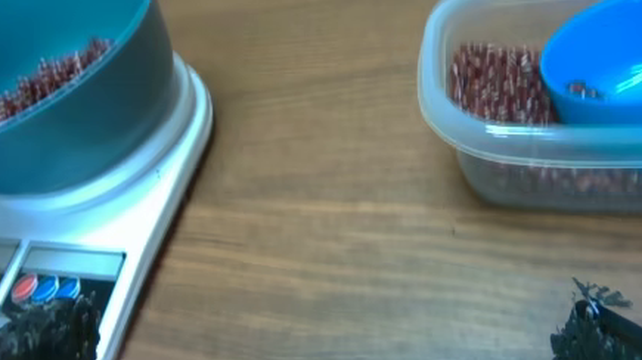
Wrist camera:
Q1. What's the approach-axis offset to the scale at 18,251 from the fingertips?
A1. 5.8 in

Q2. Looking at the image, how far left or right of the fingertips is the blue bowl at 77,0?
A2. left by 7.0 in

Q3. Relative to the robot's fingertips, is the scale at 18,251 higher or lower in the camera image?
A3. higher

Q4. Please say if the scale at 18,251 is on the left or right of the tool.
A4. left

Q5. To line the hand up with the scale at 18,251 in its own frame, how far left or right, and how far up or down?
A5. left by 7.1 in, down by 3.7 in

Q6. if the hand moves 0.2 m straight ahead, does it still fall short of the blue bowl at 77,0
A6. yes

